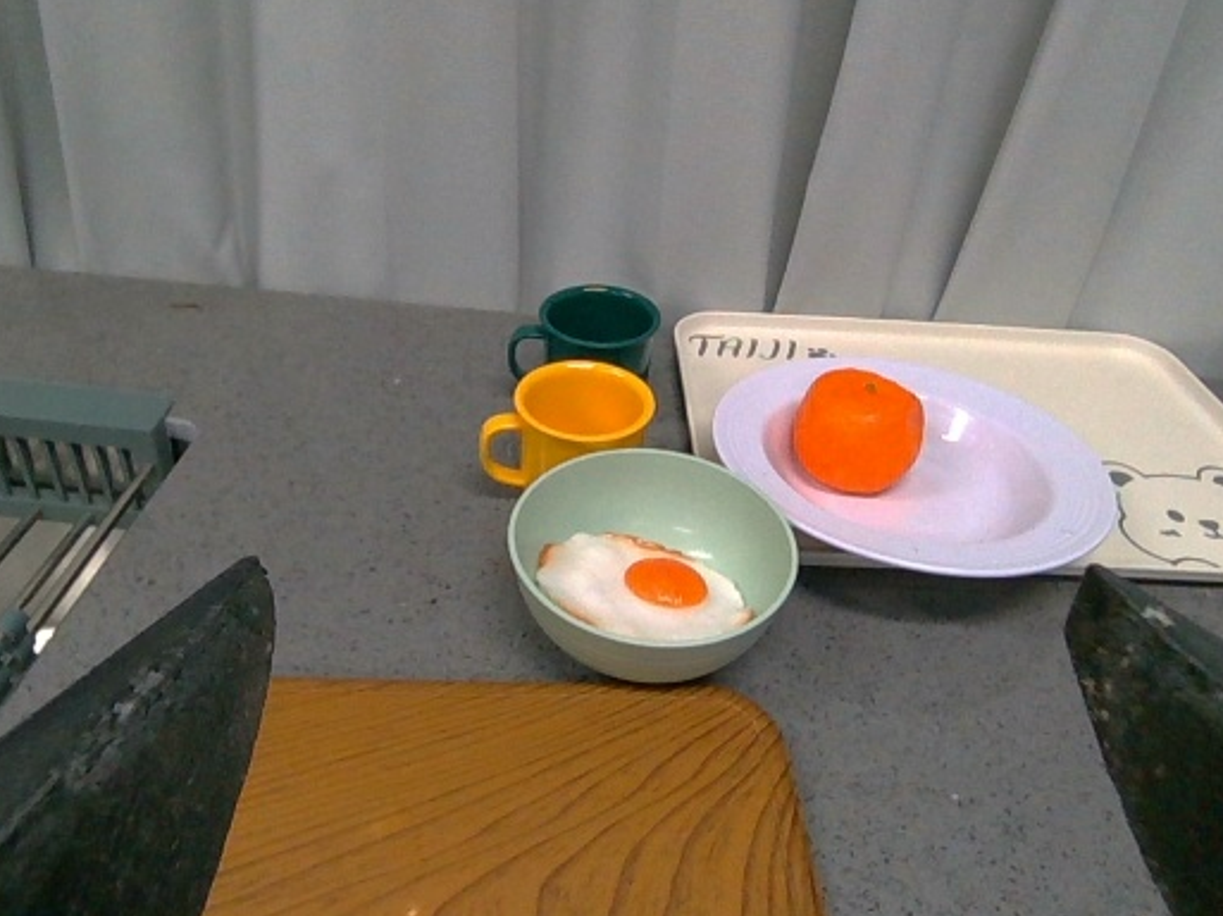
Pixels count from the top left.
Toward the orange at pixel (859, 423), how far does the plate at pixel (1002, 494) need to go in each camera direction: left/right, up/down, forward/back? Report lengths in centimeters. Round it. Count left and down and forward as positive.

(+10, -4, -4)

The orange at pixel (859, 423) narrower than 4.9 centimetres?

Nope.

